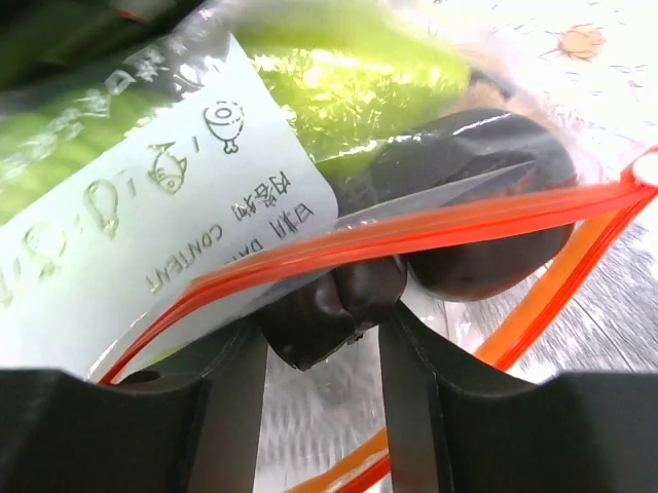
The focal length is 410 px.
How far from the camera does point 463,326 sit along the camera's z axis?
0.182 m

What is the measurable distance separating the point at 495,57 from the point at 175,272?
0.563 ft

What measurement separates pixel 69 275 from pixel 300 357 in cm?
6.2

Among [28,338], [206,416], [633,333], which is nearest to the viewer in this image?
[206,416]

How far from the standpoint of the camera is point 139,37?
0.102 m

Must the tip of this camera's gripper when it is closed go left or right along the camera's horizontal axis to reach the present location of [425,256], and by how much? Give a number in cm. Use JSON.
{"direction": "right", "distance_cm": 3.3}

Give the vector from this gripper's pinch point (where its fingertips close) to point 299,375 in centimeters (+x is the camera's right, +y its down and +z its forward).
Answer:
(-1.2, 3.9, 3.9)

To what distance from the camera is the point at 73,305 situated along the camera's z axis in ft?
0.315

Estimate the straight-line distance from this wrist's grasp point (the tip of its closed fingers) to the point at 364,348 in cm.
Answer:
4.8

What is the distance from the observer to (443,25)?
0.616ft

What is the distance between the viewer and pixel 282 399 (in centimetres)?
18.9

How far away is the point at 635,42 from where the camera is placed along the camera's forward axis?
0.585ft

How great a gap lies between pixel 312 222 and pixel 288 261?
17 mm

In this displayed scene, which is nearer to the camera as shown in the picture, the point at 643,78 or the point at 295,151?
the point at 295,151

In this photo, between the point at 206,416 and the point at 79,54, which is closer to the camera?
the point at 206,416

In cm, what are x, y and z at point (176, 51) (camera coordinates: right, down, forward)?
(-4.0, -5.2, 10.5)

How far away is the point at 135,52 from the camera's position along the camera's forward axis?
104 mm

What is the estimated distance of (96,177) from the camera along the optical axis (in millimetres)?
99

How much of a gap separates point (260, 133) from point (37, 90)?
2.26 inches

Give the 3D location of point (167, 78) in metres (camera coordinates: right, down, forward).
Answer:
(-0.042, -0.044, 0.103)

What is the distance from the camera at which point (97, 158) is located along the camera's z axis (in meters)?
0.099

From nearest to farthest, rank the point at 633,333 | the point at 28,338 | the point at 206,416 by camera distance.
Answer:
the point at 206,416 → the point at 28,338 → the point at 633,333

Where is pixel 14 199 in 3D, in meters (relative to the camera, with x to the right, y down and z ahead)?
(-0.076, -0.012, 0.097)

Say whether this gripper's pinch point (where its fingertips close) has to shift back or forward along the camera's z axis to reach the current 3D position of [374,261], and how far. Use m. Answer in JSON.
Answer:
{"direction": "back", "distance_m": 0.041}

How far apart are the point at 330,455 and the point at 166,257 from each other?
133 millimetres

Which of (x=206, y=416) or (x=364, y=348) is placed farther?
(x=364, y=348)
